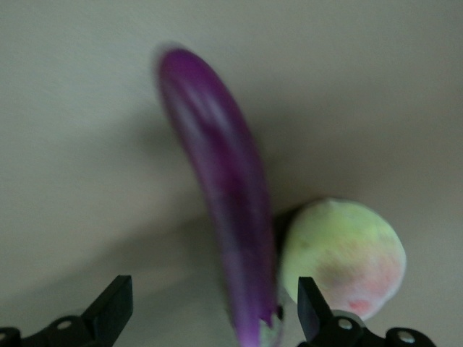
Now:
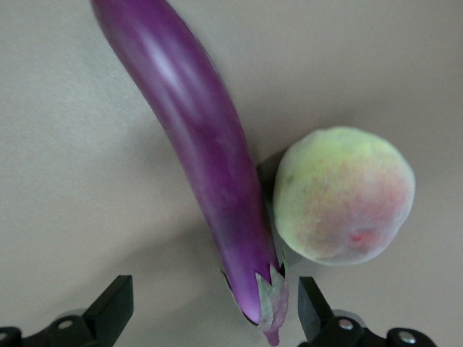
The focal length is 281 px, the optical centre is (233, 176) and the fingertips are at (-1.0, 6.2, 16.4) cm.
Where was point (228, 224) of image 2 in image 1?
[245, 277]
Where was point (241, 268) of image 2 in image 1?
[247, 312]
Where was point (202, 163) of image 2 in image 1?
[231, 225]
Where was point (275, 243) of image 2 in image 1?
[278, 291]
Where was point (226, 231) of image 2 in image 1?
[241, 282]
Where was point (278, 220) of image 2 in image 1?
[285, 274]
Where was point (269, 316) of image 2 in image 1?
out of view
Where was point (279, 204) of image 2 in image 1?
[289, 261]
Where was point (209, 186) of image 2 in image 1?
[234, 246]
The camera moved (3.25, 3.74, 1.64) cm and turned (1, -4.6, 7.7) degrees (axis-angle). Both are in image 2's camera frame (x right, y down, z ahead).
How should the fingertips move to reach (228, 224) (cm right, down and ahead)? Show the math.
Same point in image 1: (245, 277)
Lens distortion: small
With the camera's turn undone = (245, 277) rotated by (-1, 4.6, -7.7) degrees = (282, 279)
Parallax in y = 279 - 224 = 55 px
Pixels from centre = 279 - 176 = 103 px
Depth = (focal length · move down - pixels from centre · move ahead) / parallax = (281 · 3.74 - 103 · 1.64) / 55 = (1050.94 - 168.92) / 55 = 882.02 / 55 = 16.0 cm
Right of the camera = (x - centre x) · depth / focal length = (228 - 233) · 16.0 / 281 = -0.3 cm
Down from the camera = (y - centre y) · depth / focal length = (224 - 176) · 16.0 / 281 = 2.7 cm
Offset = (right, down, depth) - fingertips = (-0.3, 2.7, 16.0) - (-1.0, 6.2, 16.4) = (0.7, -3.5, -0.4) cm
Between the fingers? no
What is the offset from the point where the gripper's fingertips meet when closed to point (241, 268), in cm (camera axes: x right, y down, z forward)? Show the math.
Same point in image 1: (247, 312)
Lens distortion: small
With the camera's turn undone = (247, 312) rotated by (-1, 4.6, -7.7) degrees = (289, 315)
Parallax in x = 289 - 241 = 48 px
Pixels from centre = 289 - 233 = 56 px
Depth = (focal length · move right - pixels from centre · move ahead) / parallax = (281 · 3.25 - 56 · 1.64) / 48 = (913.25 - 91.84) / 48 = 821.41 / 48 = 17.1 cm
Right of the camera = (x - centre x) · depth / focal length = (241 - 233) · 17.1 / 281 = 0.5 cm
Down from the camera = (y - centre y) · depth / focal length = (268 - 176) · 17.1 / 281 = 5.6 cm
Offset = (right, down, depth) - fingertips = (0.5, 5.6, 17.1) - (-1.0, 6.2, 16.4) = (1.5, -0.6, 0.7) cm
Between the fingers? maybe
